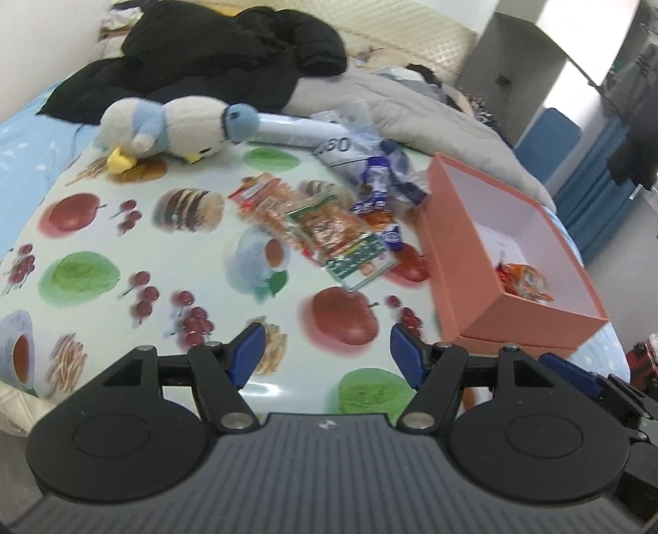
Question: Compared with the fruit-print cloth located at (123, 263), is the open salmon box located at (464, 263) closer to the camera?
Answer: no

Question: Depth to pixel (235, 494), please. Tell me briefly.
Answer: Depth: 3.8 cm.

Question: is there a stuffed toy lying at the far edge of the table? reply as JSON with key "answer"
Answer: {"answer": "yes"}

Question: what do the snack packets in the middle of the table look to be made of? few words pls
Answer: thin plastic film

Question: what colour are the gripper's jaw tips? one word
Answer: Blue

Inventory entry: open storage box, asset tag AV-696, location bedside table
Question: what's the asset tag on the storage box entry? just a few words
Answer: AV-696

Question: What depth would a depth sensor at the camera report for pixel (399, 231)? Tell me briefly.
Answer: Estimated at 48.8 cm.

